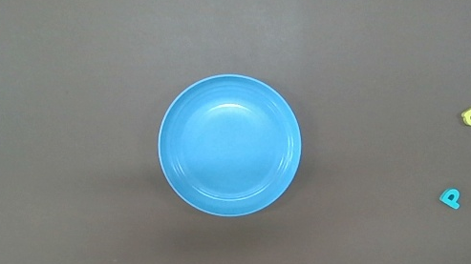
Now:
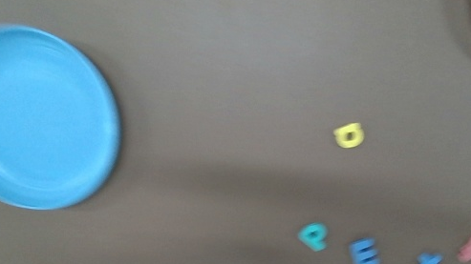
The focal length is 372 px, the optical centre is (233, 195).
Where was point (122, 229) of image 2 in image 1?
[301, 219]
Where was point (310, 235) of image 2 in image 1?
[449, 198]
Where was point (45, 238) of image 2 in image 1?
[238, 239]
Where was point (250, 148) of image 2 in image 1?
[398, 138]
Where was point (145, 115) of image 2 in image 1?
[315, 127]
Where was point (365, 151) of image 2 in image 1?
out of view
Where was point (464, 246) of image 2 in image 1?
out of view
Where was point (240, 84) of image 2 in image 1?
[387, 90]
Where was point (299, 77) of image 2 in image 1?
[432, 78]
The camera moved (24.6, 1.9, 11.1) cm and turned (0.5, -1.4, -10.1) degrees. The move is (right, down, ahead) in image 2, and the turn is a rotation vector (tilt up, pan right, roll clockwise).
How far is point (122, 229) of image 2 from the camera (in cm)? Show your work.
Match in image 1: (301, 219)
Lens distortion: small
With the camera's turn undone = (301, 219) rotated by (-0.5, 1.4, 10.1) degrees = (305, 235)
Shift in x = 305 − 122 = 183 px
Pixels from centre = 305 − 233 = 72 px
Depth = (focal length × move right − pixels from centre × move ahead) / shift = (372 × 24.6 − 72 × 11.1) / 183 = (9151.2 − 799.2) / 183 = 8352 / 183 = 45.6 cm
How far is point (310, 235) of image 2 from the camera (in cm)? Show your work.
Match in image 1: (449, 198)
Lens distortion: small
With the camera's turn undone = (449, 198) rotated by (-0.5, 1.4, 10.1) degrees = (457, 241)
Shift in x = 457 − 310 = 147 px
Pixels from centre = 457 − 233 = 224 px
Depth = (focal length × move right − pixels from centre × move ahead) / shift = (372 × 24.6 − 224 × 11.1) / 147 = (9151.2 − 2486.4) / 147 = 6664.8 / 147 = 45.3 cm
